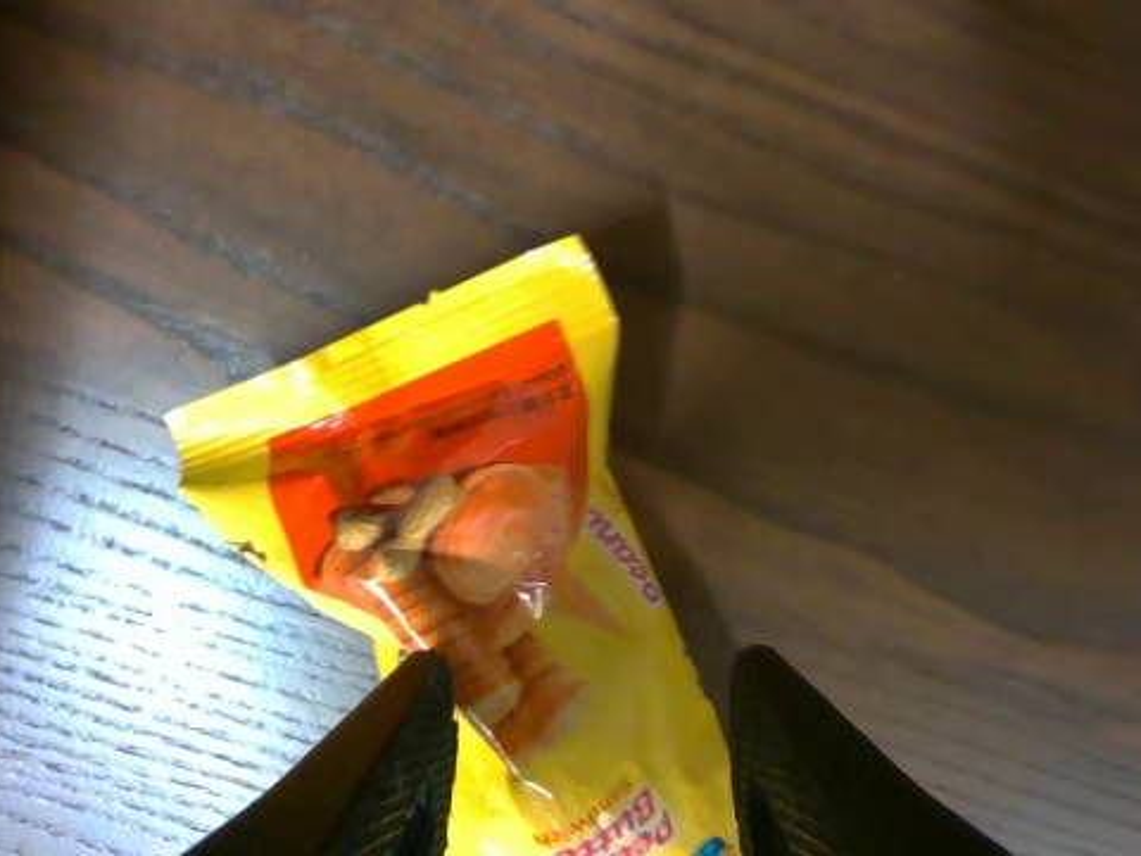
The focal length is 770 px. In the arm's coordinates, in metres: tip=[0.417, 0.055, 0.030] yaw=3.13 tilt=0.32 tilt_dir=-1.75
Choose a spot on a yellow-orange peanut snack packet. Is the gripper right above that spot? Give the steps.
Yellow-orange peanut snack packet: at (395, 462)
Where the gripper would land: (576, 659)
Offset right in the picture ≈ -0.024 m
Offset up in the picture ≈ 0.029 m
Picture right, in the arm's axes = (cos(yaw), sin(yaw)) = (cos(3.13), sin(3.13)) = (-1.000, 0.012)
Picture up, in the arm's axes = (-sin(yaw), cos(yaw)) = (-0.012, -1.000)
Move = offset right · picture right + offset up · picture up = -0.024 · (-1.000, 0.012) + 0.029 · (-0.012, -1.000) = (0.024, -0.029) m
Goal = tip + move = (0.417, 0.055) + (0.024, -0.029) = (0.441, 0.026) m
Length of the move = √(0.024² + (-0.029)²) = 0.038 m
Lined up (within 0.02 m)? 0.038 ≥ 0.02, so no
